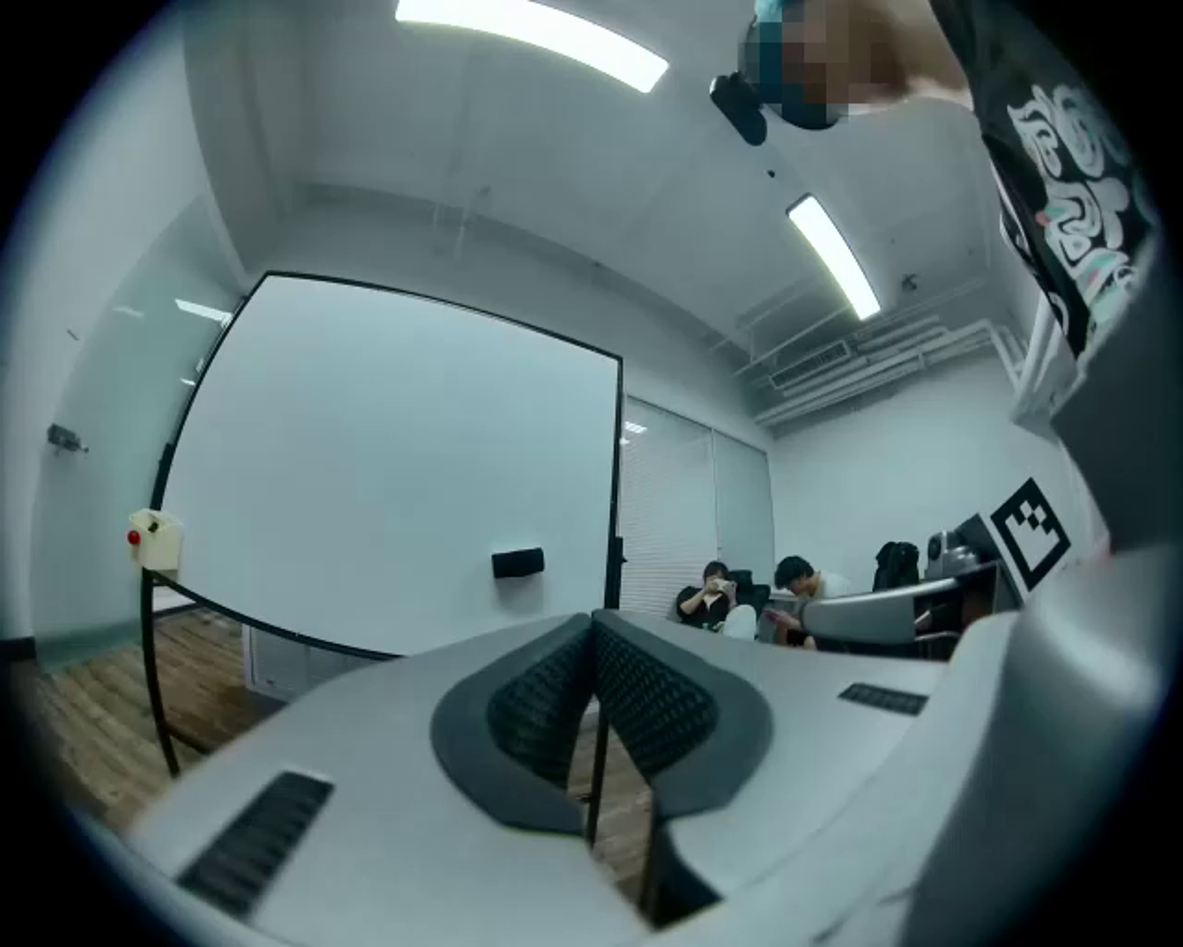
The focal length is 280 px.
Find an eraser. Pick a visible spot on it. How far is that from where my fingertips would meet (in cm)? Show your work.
Where the fingertips would meet: at (611, 600), depth: about 11.0 cm
Eraser: at (520, 561), depth: about 55.5 cm
Ahead = object depth - fingertip depth = 55.5 - 11.0 = 44.5 cm
Right of the fingertips: about -15.7 cm
Down from the fingertips: about 13.2 cm
Total distance = sqrt(ahead^2 + right^2 + down^2) = sqrt(44.5^2 + (-15.7)^2 + 13.2^2) = 49.0 cm
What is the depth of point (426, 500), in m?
0.531
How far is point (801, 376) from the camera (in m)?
2.657
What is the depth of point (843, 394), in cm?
244.9
